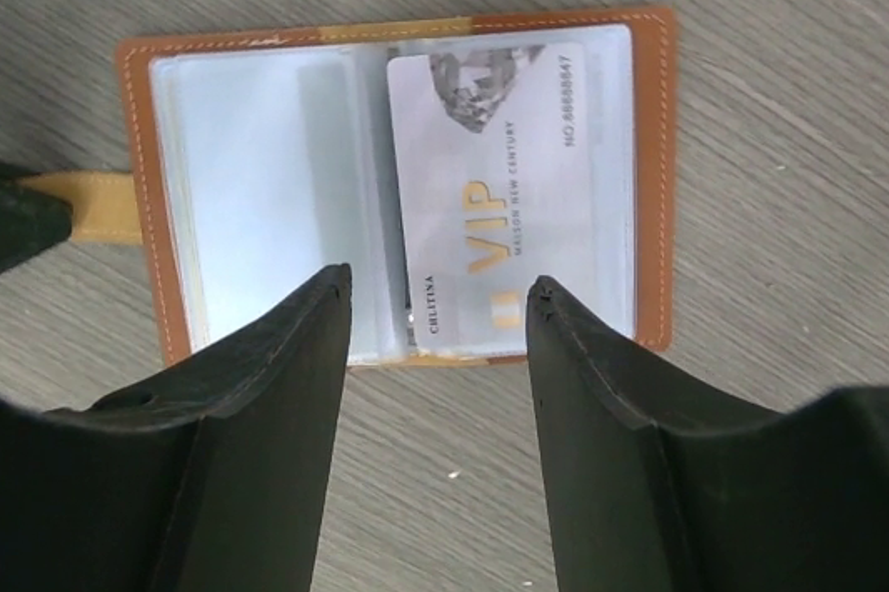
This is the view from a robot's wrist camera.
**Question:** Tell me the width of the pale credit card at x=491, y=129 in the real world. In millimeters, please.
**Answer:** around 53 millimeters

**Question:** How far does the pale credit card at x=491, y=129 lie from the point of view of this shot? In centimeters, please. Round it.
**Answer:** around 18 centimeters

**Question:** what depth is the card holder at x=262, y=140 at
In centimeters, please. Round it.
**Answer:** around 19 centimeters

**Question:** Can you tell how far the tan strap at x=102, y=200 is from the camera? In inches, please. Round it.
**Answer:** around 8 inches

